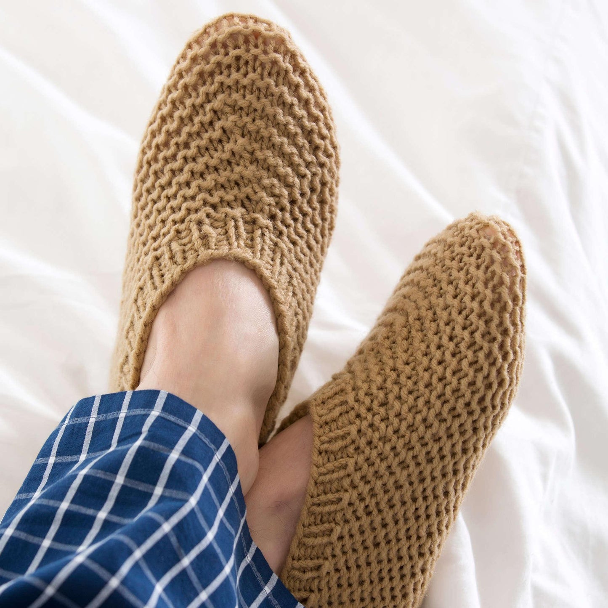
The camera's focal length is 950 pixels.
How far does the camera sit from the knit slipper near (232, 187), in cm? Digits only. 45.3
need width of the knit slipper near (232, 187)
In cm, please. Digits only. 9.6
